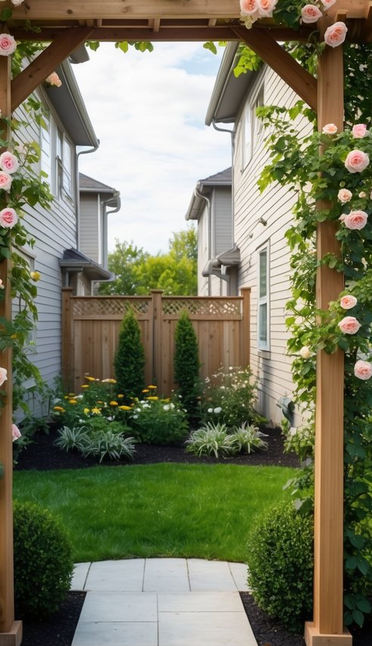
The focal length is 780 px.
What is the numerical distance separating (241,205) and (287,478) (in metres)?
7.51

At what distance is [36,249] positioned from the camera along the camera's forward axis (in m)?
10.6

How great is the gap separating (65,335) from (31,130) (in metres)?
3.17

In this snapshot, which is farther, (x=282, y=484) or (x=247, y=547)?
(x=282, y=484)

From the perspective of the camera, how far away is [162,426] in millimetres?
9366

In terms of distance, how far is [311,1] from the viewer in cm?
346

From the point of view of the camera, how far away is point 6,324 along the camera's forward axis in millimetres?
3511

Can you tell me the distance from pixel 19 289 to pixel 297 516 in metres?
1.80

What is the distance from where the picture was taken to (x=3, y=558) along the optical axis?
3582 millimetres

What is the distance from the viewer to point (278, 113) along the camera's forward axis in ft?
13.8

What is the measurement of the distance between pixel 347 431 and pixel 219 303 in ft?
27.1

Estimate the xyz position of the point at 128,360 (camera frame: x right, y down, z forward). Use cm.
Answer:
(-80, 52, 1085)

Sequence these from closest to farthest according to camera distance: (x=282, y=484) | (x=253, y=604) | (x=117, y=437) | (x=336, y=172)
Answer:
(x=336, y=172), (x=253, y=604), (x=282, y=484), (x=117, y=437)

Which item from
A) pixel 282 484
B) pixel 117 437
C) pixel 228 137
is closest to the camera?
pixel 282 484

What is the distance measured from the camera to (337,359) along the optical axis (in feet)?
11.8

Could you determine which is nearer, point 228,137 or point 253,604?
point 253,604

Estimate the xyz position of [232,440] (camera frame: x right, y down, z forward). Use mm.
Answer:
(506, 1292, 8709)

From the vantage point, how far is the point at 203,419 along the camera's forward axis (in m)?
10.0

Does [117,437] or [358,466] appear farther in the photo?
[117,437]

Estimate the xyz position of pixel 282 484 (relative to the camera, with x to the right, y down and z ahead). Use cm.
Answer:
(81, 136, 670)

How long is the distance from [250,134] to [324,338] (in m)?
8.87

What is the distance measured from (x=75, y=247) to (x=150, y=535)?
34.2 ft

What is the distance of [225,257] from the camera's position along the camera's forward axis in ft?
46.9
